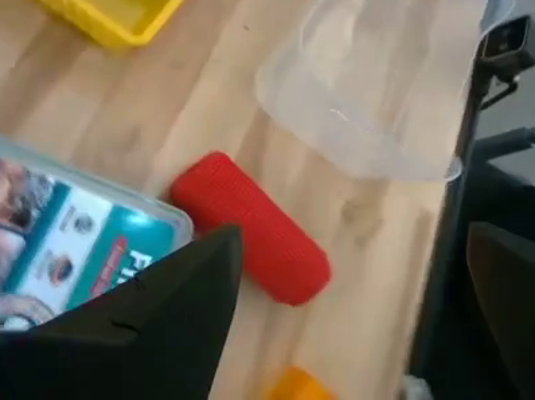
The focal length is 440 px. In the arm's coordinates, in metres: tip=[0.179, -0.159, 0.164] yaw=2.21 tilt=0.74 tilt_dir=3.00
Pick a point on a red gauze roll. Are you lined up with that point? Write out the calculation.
Red gauze roll: pixel (215, 192)
Going straight down, the gripper lands at: (175, 233)
Offset right in the picture ≈ 0.012 m
Offset up in the picture ≈ 0.022 m
Picture right, in the arm's axes = (cos(yaw), sin(yaw)) = (cos(2.21), sin(2.21)) = (-0.597, 0.803)
Picture up, in the arm's axes = (-sin(yaw), cos(yaw)) = (-0.803, -0.597)
Move = offset right × picture right + offset up × picture up = 0.012 × (-0.597, 0.803) + 0.022 × (-0.803, -0.597) = (-0.025, -0.003) m
Goal = tip + move = (0.179, -0.159) + (-0.025, -0.003) = (0.154, -0.162) m
Length of the move = √((-0.025)² + (-0.003)²) = 0.025 m
Lined up (within 0.02 m)? 0.025 ≥ 0.02, so no
